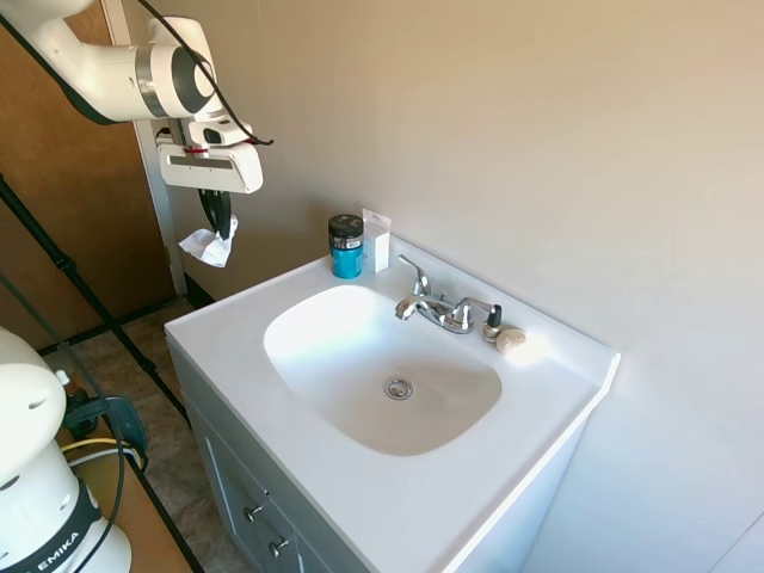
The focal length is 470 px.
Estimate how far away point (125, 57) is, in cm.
62.5
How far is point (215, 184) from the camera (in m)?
0.799
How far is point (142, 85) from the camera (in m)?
0.624
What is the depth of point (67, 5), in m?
0.443
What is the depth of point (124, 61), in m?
0.623
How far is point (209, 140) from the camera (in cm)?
74.0
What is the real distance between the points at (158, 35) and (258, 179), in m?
0.239
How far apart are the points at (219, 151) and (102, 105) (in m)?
0.166
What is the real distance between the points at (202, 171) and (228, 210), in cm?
8.2
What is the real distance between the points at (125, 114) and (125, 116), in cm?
0.5
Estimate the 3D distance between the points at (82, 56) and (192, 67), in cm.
12.9
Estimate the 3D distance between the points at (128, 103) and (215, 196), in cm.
21.3
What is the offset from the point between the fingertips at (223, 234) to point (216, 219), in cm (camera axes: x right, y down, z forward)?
-0.4, -2.5, -2.7
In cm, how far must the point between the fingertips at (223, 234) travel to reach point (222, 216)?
4.5
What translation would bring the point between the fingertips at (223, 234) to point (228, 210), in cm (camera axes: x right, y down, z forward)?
1.7, -4.0, -2.5
